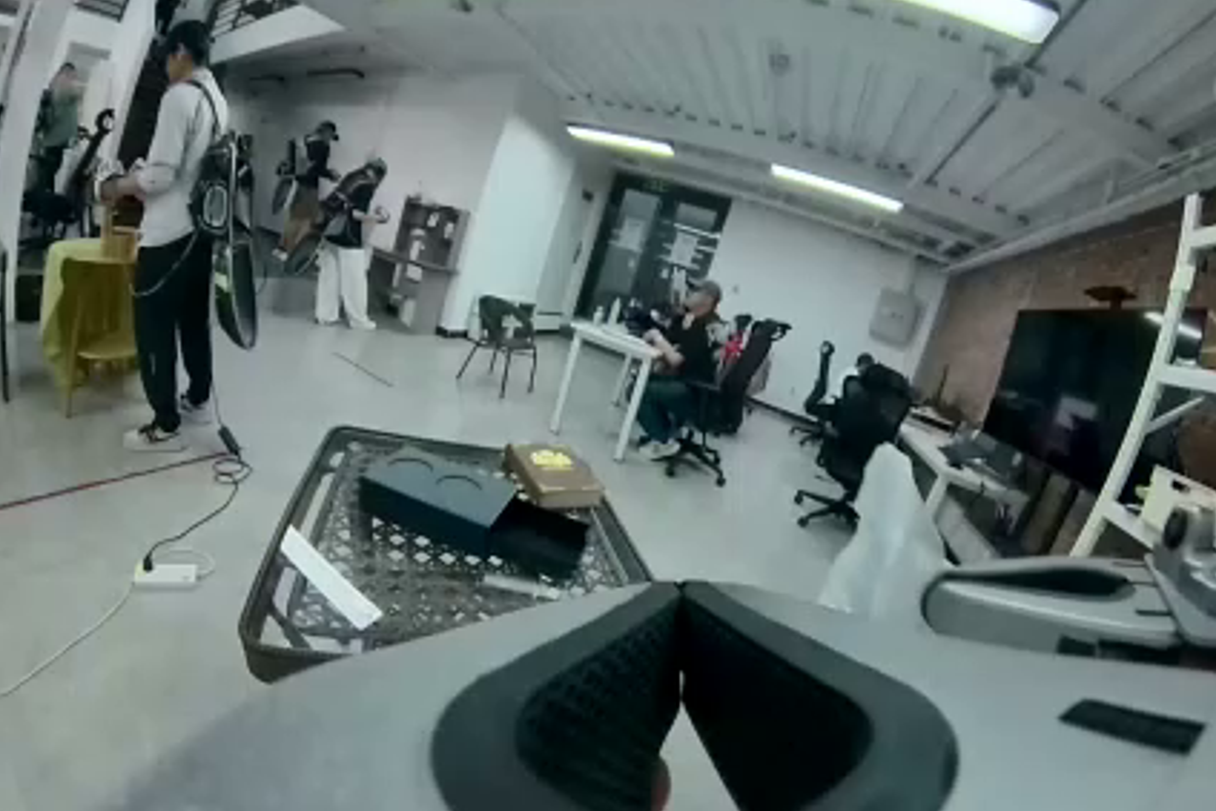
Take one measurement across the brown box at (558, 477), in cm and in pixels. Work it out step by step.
Real span ~ 17.3 cm
Endpoints: (514, 477), (595, 477)
Apparent span = 595 - 514 = 81 px
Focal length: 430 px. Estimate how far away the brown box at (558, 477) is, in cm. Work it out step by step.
Depth = focal length * real span / apparent span = 430 * 17.3 / 81 = 91.8 cm
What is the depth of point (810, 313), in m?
4.773
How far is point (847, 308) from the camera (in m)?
4.688
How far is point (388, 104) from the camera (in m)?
4.015
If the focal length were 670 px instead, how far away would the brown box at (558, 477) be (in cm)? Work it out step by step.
Depth = focal length * real span / apparent span = 670 * 17.3 / 81 = 143.1 cm
